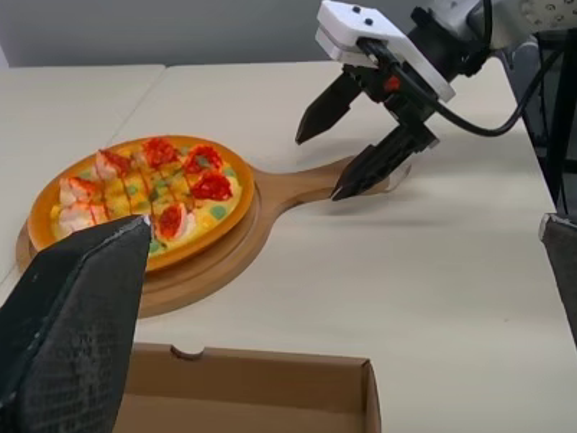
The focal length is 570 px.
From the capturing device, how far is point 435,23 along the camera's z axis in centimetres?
37.4

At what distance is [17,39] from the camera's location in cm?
79.5

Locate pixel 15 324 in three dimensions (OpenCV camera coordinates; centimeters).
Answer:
(-3.1, 1.2, 6.5)

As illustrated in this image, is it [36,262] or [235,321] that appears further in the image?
[235,321]

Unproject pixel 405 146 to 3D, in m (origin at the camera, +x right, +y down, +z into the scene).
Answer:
(0.081, -0.049, 0.392)

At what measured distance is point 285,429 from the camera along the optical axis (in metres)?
0.290

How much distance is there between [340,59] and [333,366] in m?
0.191

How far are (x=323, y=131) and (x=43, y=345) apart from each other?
0.420 meters

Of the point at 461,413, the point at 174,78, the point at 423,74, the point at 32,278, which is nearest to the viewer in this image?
the point at 32,278

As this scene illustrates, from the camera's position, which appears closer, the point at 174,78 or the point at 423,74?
the point at 423,74

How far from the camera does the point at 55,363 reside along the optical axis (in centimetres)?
6.4

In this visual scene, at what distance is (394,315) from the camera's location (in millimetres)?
350

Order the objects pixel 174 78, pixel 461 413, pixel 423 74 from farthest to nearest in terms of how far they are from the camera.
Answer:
1. pixel 174 78
2. pixel 423 74
3. pixel 461 413

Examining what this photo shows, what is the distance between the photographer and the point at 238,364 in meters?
0.285

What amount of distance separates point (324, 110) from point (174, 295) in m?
0.193

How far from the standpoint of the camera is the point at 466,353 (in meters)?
0.322

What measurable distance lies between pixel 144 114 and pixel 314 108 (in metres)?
0.224

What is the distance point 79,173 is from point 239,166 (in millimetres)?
132

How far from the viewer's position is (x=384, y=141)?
39.8 centimetres

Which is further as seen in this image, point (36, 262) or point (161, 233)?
point (161, 233)

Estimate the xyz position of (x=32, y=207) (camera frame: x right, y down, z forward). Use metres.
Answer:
(-0.189, -0.007, 0.423)

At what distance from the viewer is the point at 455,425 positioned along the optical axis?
0.948ft

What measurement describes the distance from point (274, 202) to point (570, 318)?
0.343 m
